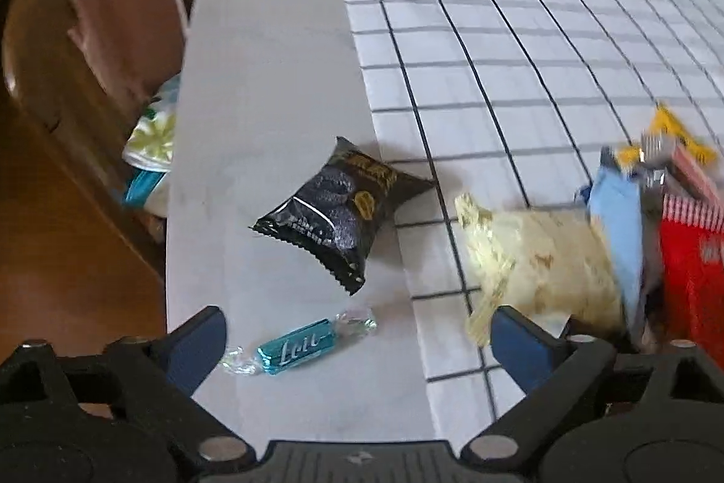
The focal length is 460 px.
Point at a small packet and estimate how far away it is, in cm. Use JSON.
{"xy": [307, 344], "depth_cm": 18.7}
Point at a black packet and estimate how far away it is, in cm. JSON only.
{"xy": [334, 217], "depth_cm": 19.8}
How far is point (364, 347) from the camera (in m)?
0.199
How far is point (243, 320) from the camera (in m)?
0.204
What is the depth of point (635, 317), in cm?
15.4
